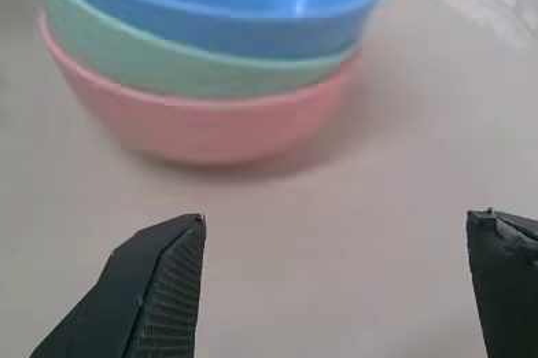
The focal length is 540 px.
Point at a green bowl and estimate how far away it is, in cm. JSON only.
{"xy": [154, 48], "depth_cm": 17.1}
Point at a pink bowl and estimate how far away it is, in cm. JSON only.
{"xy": [201, 124], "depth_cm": 19.2}
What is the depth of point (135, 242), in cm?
8.1
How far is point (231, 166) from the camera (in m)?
0.236
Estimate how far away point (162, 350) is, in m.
0.071
